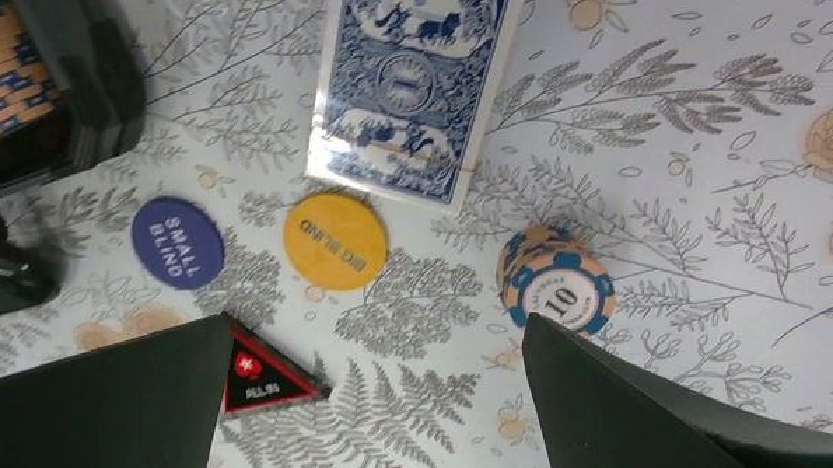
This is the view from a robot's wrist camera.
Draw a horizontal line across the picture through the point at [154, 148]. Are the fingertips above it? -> No.
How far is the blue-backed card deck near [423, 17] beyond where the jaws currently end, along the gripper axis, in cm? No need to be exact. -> Looks like 10 centimetres.
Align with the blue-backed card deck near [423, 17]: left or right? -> The answer is right.
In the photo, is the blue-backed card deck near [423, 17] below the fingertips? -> No.
